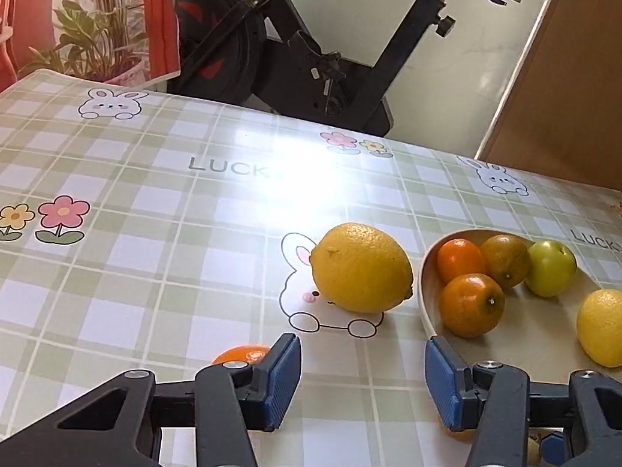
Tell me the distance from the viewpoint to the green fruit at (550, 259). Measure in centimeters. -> 32.6 cm
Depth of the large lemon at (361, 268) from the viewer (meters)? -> 0.255 m
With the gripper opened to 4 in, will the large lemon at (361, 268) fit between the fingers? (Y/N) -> Y
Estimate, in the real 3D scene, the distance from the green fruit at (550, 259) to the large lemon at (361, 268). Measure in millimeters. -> 162 mm
